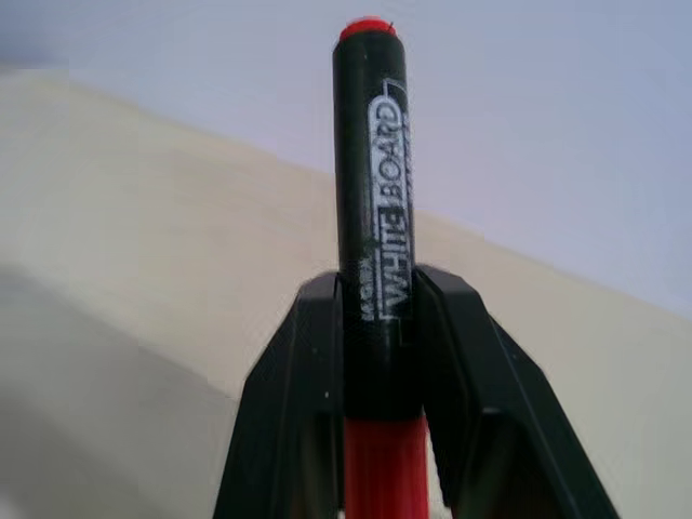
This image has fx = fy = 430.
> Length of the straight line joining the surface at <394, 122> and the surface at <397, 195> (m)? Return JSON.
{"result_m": 0.015}
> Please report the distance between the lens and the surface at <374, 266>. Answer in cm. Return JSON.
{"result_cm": 8.4}
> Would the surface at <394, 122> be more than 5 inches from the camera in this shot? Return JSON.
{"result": false}
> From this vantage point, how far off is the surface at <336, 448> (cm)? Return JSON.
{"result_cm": 6.3}
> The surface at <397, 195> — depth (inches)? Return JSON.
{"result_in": 3.4}
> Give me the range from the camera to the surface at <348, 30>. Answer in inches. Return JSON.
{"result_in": 3.6}
